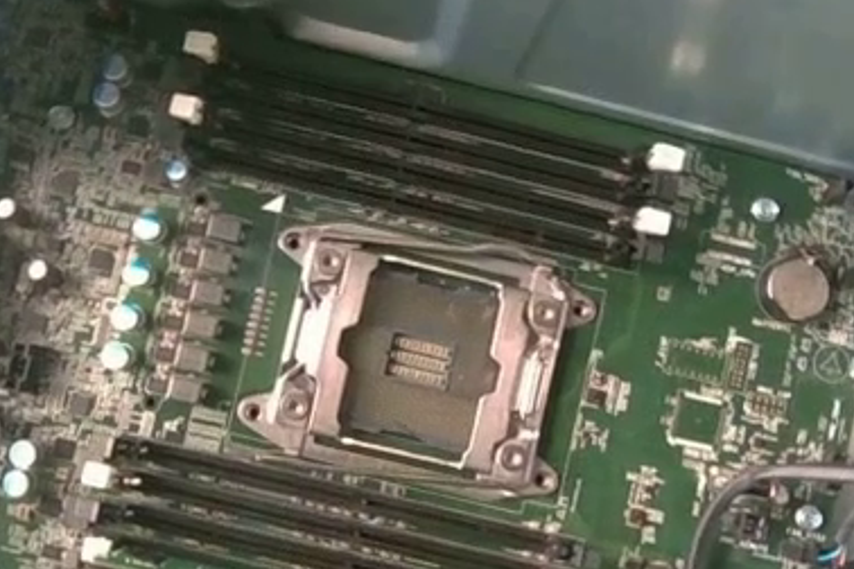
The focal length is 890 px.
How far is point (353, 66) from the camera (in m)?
0.289
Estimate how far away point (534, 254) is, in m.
0.284
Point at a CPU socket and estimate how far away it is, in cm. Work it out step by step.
Pixel: (423, 344)
Edges: (288, 328), (550, 387)
Span in the image = sqrt((550 - 288)^2 + (387 - 328)^2) = 269 px
Physical span: about 8.5 cm
Depth = focal length * physical span / span in the image = 890 * 8.5 / 269 = 28.1 cm
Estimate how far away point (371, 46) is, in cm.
28.6
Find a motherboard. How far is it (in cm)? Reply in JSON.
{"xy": [349, 366], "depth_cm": 28.2}
